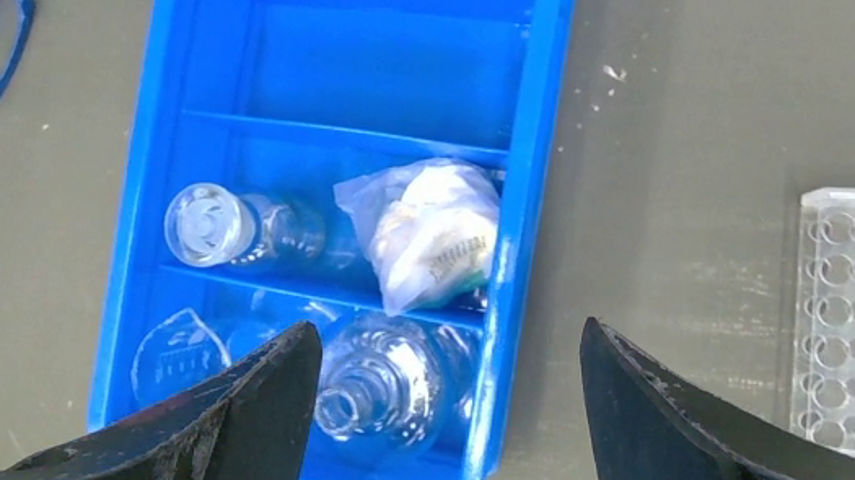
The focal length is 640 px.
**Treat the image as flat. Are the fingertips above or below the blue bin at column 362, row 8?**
below

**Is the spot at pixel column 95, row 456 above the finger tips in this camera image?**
no

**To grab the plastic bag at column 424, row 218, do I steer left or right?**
left

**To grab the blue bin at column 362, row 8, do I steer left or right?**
left

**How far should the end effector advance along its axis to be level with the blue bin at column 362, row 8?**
268 mm

